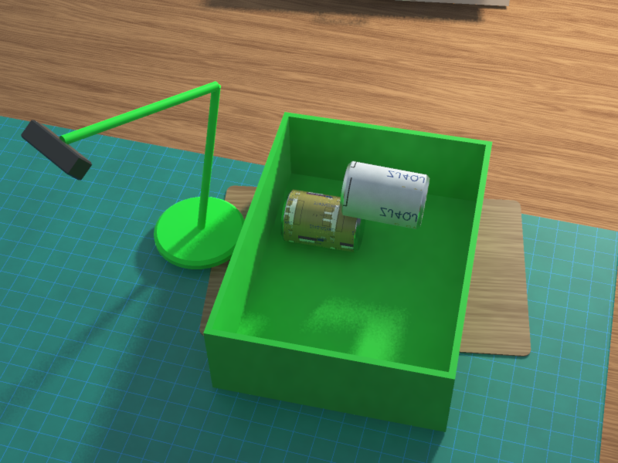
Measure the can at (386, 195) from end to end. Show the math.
True size ≈ 11.0 cm
Endpoints: (342, 187), (425, 202)
Size in the image = √((425 − 342)² + (202 − 187)²) = 84 px
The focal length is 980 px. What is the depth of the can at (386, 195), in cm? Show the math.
Distance = focal length × true size / size in the image = 980 × 11.0 / 84 = 128.3 cm
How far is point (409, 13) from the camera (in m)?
3.198
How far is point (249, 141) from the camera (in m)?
2.815
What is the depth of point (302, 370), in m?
1.181
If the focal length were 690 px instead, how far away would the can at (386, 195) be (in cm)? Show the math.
Distance = focal length × true size / size in the image = 690 × 11.0 / 84 = 90.4 cm
